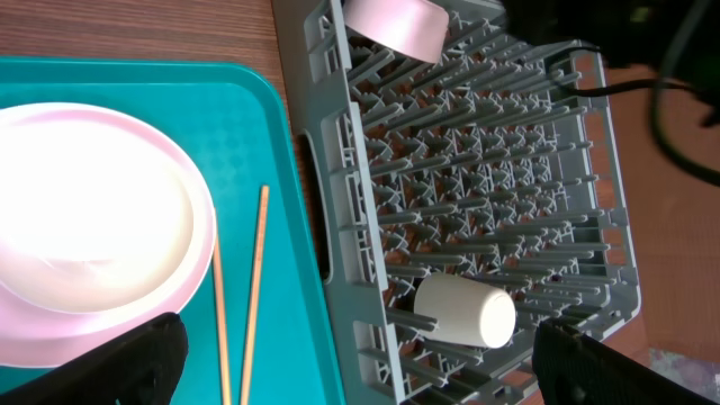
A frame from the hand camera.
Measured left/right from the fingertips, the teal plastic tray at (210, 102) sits 0.139 m to the left.
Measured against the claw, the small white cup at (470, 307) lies right.
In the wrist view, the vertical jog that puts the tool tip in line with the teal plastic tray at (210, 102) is 0.007 m up.
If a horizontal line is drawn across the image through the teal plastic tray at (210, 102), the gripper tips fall below it.
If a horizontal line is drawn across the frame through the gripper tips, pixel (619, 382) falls below it.
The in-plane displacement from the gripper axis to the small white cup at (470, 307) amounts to 0.107 m to the right and 0.175 m down.
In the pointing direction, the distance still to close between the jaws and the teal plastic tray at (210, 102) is 0.275 m.
